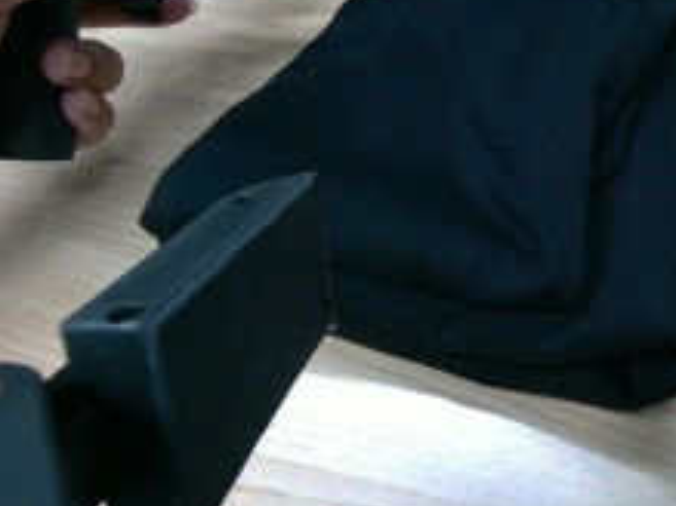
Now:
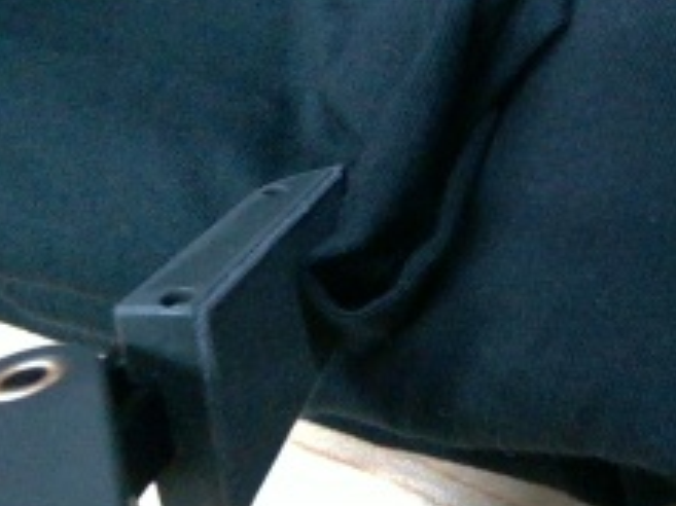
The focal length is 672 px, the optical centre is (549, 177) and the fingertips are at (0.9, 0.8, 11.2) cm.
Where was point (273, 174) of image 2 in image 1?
[470, 228]
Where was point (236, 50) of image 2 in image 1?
[422, 156]
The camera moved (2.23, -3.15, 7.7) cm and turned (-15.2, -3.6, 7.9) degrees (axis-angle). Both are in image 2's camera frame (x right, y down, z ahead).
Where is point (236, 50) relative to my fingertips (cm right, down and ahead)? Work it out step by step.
Match in image 1: (422, 156)
Lens distortion: small
With the camera's turn undone = (422, 156) rotated by (15.2, 3.6, -7.9) degrees = (447, -11)
Disparity in x = 447 - 236 = 211 px
Pixels from centre = 447 - 549 = -102 px
Depth = (focal length * move right - pixels from centre * move ahead) / disparity = (672 * 2.23 - (-102) * 7.7) / 211 = (1498.56 - (-785.4)) / 211 = 2283.96 / 211 = 10.8 cm
Right of the camera = (x - centre x) * depth / focal length = (236 - 549) * 10.8 / 672 = -5.0 cm
Down from the camera = (y - centre y) * depth / focal length = (50 - 177) * 10.8 / 672 = -2.0 cm
From the fingertips = (right, down, depth) - fingertips = (-5.0, -2.0, 10.8) - (0.9, 0.8, 11.2) = (-5.9, -2.8, -0.4) cm
Between the fingers? no
